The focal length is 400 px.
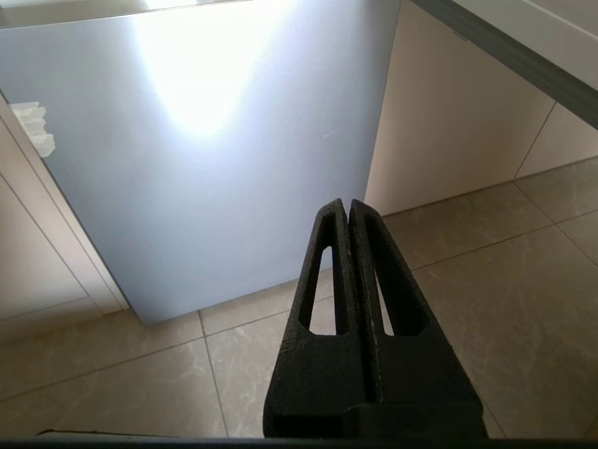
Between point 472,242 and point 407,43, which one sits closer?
point 407,43

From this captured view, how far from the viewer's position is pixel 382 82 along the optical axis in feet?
2.587

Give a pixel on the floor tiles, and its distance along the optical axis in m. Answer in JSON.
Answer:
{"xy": [535, 280], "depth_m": 1.199}

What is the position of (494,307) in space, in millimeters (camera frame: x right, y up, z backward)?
(568, -239, -1137)

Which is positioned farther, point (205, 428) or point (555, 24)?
point (205, 428)

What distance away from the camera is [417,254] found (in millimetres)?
1243

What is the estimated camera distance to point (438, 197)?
1323 mm

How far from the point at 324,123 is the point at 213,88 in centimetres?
23.5

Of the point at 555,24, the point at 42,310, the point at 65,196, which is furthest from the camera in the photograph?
the point at 42,310

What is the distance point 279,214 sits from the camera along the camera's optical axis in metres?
0.945

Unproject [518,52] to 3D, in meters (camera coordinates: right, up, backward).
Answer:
(0.230, 0.180, -0.410)

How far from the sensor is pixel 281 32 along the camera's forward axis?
2.095 ft

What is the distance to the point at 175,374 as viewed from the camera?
3.268ft

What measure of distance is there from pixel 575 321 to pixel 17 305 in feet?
4.816

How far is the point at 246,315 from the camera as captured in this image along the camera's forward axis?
3.628ft

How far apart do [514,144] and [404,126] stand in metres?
0.497

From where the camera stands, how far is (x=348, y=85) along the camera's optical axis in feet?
2.497

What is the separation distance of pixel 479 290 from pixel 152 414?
0.941 metres
